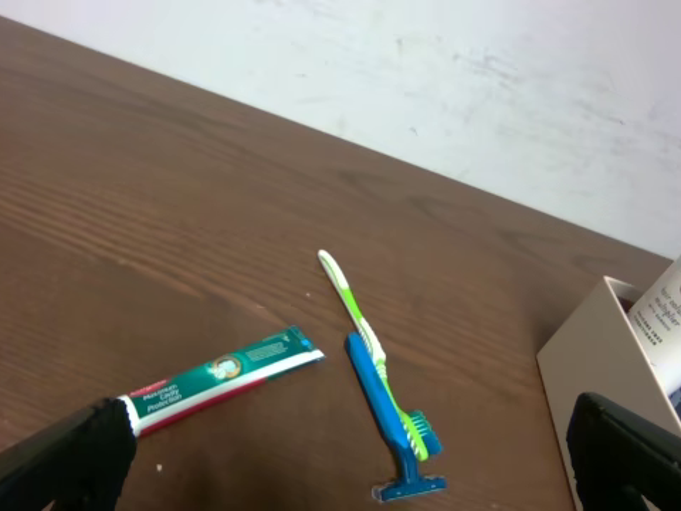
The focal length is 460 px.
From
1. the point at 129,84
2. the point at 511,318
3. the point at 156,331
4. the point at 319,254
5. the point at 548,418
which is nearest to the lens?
the point at 156,331

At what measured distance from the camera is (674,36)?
0.483m

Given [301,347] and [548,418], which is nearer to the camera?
[301,347]

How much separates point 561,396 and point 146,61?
594 mm

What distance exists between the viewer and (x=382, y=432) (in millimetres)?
280

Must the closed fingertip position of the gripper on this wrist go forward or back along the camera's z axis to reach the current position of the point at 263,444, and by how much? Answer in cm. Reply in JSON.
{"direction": "forward", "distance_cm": 15.6}

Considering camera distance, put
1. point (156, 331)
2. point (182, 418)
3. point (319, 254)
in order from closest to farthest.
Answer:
point (182, 418), point (156, 331), point (319, 254)

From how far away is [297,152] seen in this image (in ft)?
1.749

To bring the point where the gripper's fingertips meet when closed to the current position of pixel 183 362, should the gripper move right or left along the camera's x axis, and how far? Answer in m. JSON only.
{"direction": "left", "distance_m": 0.093}

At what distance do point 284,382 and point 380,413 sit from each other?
0.062 m

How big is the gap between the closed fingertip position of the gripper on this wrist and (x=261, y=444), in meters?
0.176

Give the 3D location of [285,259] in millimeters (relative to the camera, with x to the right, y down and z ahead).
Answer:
(-45, 3, 379)

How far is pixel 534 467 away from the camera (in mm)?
294

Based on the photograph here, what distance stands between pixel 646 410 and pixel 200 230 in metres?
0.325

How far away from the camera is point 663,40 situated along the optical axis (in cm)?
48.6

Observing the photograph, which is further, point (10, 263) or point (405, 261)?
point (405, 261)

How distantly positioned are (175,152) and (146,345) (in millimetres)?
240

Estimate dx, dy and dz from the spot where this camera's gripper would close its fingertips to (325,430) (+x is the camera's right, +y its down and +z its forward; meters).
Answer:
(-0.008, 0.069, 0.175)

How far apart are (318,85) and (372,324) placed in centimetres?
34.4

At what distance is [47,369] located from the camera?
0.808 ft

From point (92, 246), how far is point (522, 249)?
1.400 ft

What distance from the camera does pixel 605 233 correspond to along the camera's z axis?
2.037ft

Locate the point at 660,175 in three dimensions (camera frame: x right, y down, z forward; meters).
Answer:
(0.395, -0.099, 0.565)

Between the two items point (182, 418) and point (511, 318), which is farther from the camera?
point (511, 318)

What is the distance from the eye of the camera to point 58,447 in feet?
0.236

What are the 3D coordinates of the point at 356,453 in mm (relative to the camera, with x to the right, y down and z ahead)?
(9, 114, 264)

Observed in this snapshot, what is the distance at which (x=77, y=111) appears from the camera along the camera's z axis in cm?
45.8
